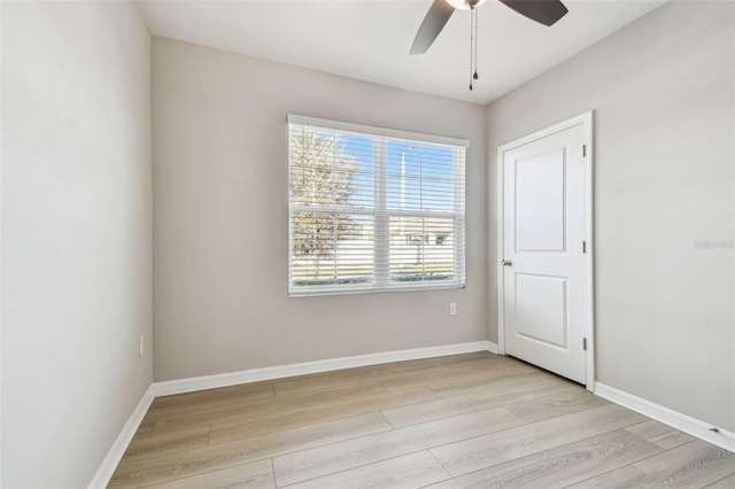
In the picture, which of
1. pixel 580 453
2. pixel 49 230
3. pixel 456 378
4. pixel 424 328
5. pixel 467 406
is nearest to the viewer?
pixel 49 230

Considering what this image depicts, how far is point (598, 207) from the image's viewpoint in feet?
7.76

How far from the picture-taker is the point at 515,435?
1.84 m

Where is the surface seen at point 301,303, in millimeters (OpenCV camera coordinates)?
(-561, 502, 2713)

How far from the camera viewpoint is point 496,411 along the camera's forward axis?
211cm

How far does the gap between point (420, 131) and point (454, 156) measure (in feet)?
1.49

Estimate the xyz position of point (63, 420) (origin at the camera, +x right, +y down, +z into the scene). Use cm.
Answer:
(-109, 63, 115)

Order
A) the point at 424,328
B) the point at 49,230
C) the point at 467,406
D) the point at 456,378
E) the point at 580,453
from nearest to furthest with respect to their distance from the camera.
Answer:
the point at 49,230, the point at 580,453, the point at 467,406, the point at 456,378, the point at 424,328

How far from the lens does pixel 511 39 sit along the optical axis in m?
2.36

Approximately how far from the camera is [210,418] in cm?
204

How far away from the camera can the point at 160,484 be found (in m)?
1.46

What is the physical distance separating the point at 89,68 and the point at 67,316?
103 cm

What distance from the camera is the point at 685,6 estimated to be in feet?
6.27

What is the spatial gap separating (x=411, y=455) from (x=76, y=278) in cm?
173

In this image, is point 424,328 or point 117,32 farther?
point 424,328

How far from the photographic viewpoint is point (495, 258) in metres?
3.31

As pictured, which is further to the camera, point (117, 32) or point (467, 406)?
point (467, 406)

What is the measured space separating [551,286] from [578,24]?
1.95 metres

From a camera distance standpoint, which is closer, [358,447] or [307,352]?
[358,447]

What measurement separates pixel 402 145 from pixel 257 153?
1.33 meters

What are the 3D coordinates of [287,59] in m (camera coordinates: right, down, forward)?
(-0.65, -1.52, 2.61)

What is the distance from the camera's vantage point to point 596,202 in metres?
2.38

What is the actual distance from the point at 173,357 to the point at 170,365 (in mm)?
62
